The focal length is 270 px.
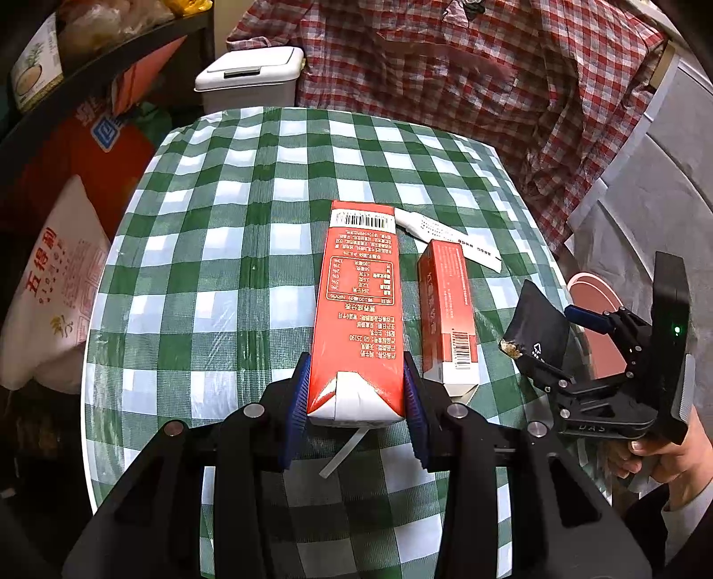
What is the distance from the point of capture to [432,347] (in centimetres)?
16.7

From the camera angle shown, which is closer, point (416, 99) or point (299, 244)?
point (299, 244)

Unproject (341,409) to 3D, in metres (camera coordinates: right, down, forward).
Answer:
(-0.006, 0.045, 0.096)

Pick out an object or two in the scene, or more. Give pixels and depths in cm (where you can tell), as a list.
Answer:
- smaller red box [445, 311]: 16.3 cm
- shelf [111, 65]
- black foil pouch [537, 329]: 20.6 cm
- green checked table [214, 249]: 19.1 cm
- white tube [445, 235]
- red checked cloth [490, 80]: 39.4 cm

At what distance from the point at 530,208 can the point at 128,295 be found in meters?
0.760

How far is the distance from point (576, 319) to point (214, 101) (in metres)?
0.626

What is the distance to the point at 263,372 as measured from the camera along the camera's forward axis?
0.158 m

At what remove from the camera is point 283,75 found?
34.5 cm

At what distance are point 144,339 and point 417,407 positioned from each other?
7.20 inches

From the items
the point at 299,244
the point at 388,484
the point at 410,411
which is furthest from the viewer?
the point at 299,244

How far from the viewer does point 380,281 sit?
12.5 cm

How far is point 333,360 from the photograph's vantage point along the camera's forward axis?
106 mm

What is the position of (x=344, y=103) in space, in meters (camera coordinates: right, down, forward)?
(-0.033, -0.480, 0.588)

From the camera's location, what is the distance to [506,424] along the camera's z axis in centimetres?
16.6

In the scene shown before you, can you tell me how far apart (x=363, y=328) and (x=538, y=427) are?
0.077m

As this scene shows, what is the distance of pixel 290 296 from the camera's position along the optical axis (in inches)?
7.28

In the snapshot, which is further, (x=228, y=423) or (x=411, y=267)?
(x=411, y=267)

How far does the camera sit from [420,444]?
72 mm
